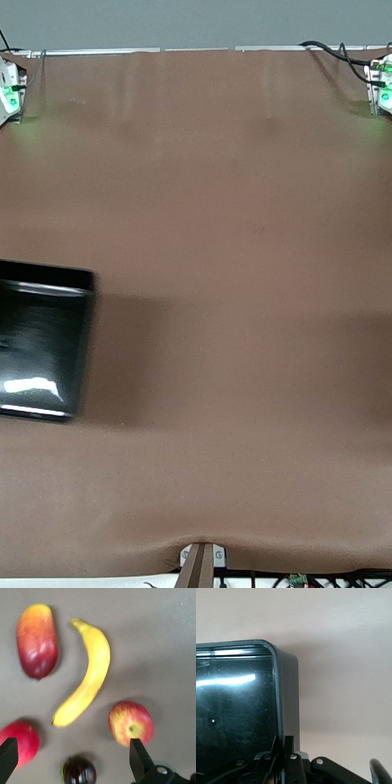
Operator: how far sideways is the banana located at (86, 679) from the tool tip
(Unit: cm)
Robot: right 1.2
Operator: Robot, how far up or down in your own frame do you need to shift to line up with the banana located at (86, 679), in cm?
Robot: up 4.3
Operator: Along the direction of approach, how far does the banana located at (86, 679) lie ahead of the tips, in cm? Number only.
Robot: 15.3
